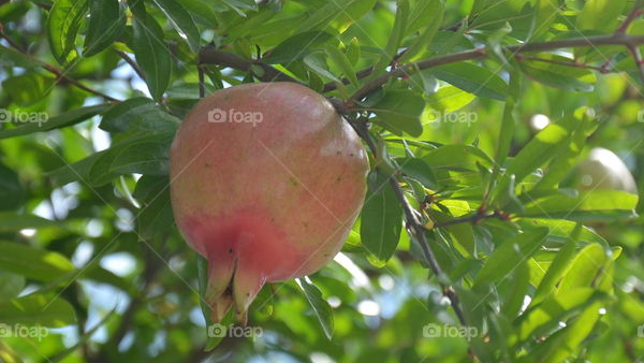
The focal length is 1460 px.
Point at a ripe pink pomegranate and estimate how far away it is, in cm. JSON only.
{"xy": [264, 186], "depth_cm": 53.7}
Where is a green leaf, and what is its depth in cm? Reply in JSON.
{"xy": [9, 256], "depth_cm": 71.5}
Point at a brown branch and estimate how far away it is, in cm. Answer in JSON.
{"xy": [594, 40], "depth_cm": 53.9}
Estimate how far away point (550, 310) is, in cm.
55.1
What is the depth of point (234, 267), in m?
0.549
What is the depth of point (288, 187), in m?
0.539
